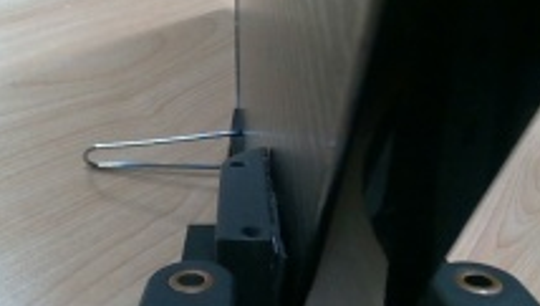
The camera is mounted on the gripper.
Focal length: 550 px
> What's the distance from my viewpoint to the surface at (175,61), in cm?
roughly 31.9cm
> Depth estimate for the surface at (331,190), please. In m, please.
roughly 0.062m
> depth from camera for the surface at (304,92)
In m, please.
roughly 0.081m
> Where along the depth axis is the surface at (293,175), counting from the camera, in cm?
roughly 8.5cm
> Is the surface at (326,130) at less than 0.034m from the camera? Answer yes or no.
no
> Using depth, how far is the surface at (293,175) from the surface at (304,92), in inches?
roughly 0.5in
